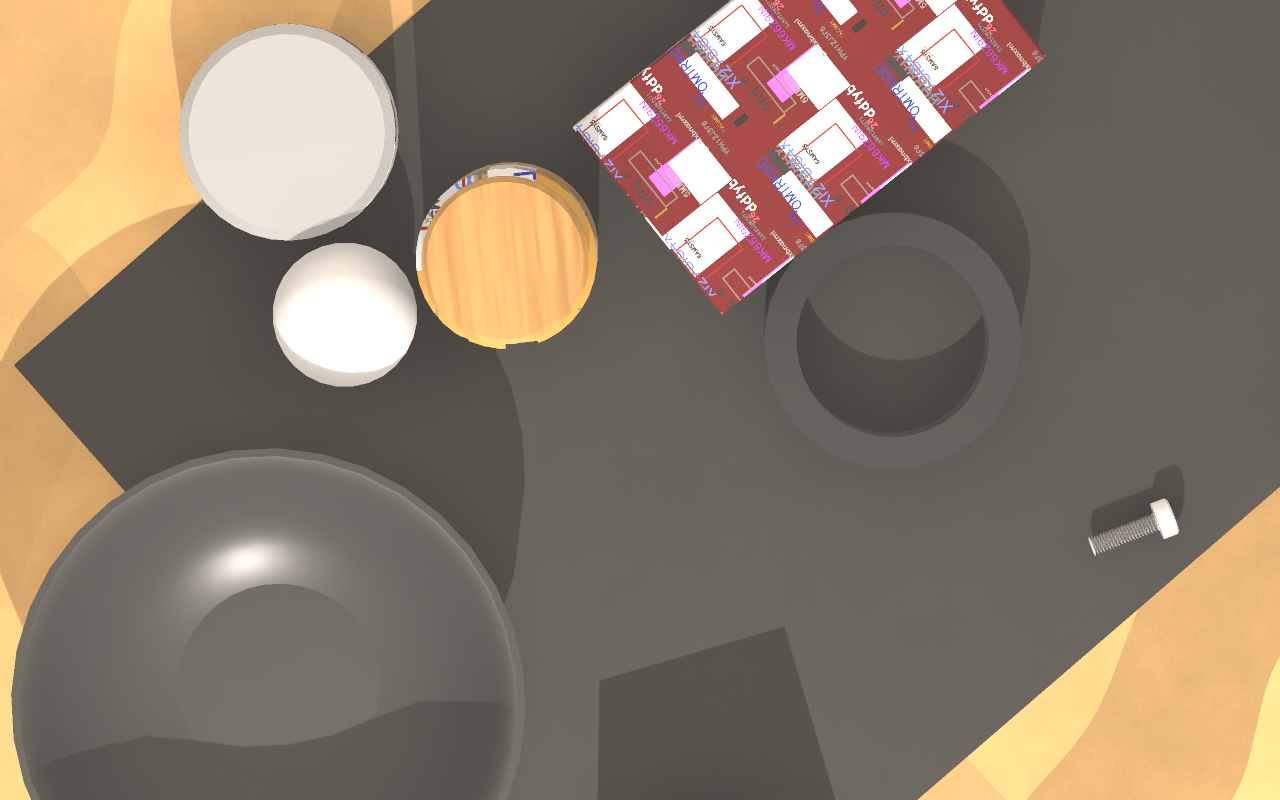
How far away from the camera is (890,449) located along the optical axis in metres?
2.263

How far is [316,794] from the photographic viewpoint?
2.290 meters

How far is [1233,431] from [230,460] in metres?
0.401

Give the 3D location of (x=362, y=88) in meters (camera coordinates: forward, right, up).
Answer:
(2.243, -0.109, 0.122)

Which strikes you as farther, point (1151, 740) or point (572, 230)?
point (1151, 740)

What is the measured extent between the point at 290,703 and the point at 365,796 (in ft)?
0.157

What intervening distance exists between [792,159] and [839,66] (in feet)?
0.132

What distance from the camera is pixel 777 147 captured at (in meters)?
2.218

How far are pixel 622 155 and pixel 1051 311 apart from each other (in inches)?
7.57

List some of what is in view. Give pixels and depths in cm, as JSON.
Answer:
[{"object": "can", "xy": [288, 131], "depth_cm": 224.4}, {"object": "ball", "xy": [344, 314], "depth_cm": 222.6}]

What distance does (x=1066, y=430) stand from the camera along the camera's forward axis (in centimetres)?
228.7

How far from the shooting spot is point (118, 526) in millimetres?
2241

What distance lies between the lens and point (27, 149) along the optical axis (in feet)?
7.479

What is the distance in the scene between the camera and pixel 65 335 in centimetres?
228.4

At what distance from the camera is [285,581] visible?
2.286 m

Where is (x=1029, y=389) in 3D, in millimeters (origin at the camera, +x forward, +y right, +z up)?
(2286, 155, 4)
